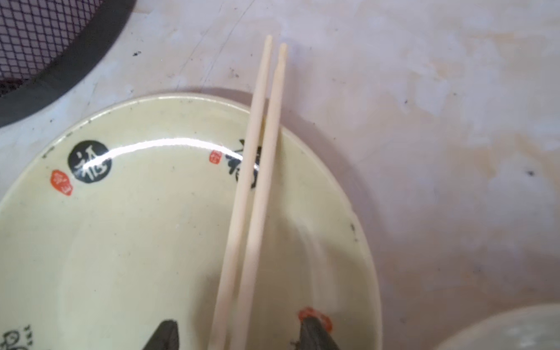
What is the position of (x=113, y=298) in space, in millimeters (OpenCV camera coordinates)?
(-71, 49, 108)

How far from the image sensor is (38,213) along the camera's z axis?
10.8 centimetres

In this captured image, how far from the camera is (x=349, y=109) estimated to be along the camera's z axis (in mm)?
142

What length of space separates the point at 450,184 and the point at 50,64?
0.192m

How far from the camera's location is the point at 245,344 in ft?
0.347

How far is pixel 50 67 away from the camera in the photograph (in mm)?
122

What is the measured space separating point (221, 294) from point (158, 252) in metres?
0.033

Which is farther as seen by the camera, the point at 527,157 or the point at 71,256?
the point at 527,157

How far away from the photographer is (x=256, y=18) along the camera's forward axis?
0.152 meters

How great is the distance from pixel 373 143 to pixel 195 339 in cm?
11.1

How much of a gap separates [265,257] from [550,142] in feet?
0.437

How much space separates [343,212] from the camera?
0.112m

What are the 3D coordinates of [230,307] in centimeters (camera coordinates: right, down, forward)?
(-2.0, 4.9, 10.8)

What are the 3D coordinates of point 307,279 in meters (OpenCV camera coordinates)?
(0.010, 0.038, 0.112)

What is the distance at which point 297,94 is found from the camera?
0.465 feet

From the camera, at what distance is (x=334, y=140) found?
137 millimetres

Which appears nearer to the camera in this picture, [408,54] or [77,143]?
[77,143]

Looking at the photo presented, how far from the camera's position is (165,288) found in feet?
0.367

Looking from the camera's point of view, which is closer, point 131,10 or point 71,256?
point 71,256

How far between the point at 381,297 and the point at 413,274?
0.62 inches

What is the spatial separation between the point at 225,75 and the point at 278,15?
4.3cm
